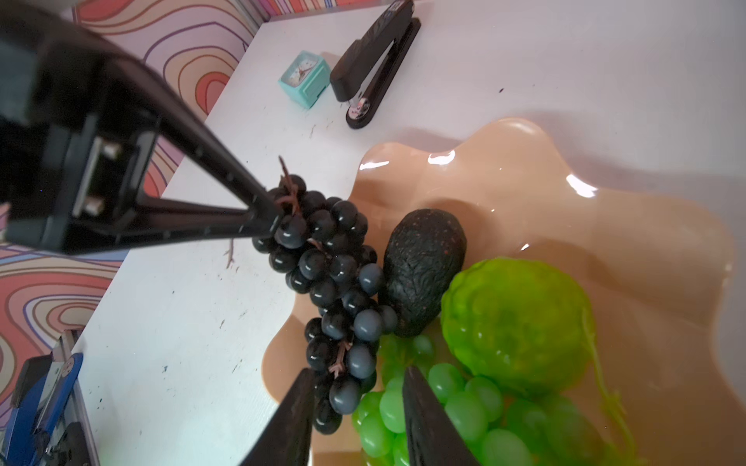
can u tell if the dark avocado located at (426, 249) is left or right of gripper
The lateral correction needed for the dark avocado is to the right.
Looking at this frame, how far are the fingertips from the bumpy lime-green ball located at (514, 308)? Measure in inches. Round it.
The gap from the gripper tips to the bumpy lime-green ball located at (514, 308) is around 3 inches.
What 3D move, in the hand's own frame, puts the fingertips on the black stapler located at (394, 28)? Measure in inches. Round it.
In the end effector's own frame, reaching the black stapler located at (394, 28) takes a move of 2 inches right, 6 inches up and 12 inches forward.
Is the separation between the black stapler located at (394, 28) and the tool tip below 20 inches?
yes
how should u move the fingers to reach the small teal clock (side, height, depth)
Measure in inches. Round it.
From the current fingertip position, the small teal clock is reached by moving 3 inches left, 4 inches up and 13 inches forward.
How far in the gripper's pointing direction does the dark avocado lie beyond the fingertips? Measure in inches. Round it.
In the gripper's forward direction, the gap from the tips to the dark avocado measures 3 inches.
